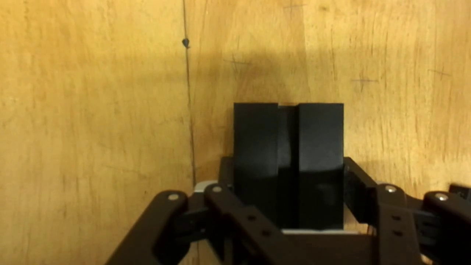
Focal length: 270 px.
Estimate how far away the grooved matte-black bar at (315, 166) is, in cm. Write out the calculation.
True size ≈ 2.4 cm
Opposite edges: (299, 166), (342, 166)
Size in pixels = 342 - 299 = 43 px
Depth = focal length * true size / size in pixels = 270 * 2.4 / 43 = 15.1 cm
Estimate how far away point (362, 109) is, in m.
0.175
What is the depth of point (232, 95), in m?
0.169
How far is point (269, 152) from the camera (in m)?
0.150
